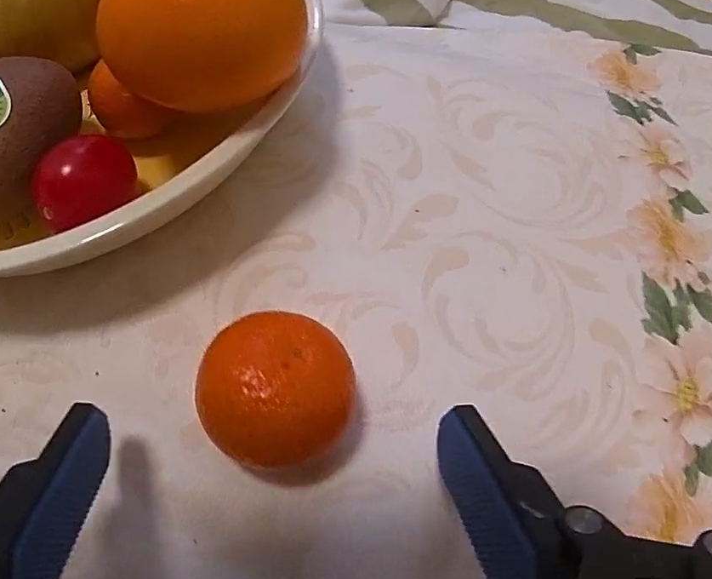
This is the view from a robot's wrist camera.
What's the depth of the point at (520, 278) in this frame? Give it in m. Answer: About 0.157m
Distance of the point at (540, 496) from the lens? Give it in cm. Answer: About 8.2cm
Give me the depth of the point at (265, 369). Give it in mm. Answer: About 108mm
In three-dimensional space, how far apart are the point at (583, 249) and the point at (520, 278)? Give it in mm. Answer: About 28mm
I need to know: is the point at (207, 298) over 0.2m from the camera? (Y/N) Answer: N
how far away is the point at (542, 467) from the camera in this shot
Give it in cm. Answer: About 13.0cm
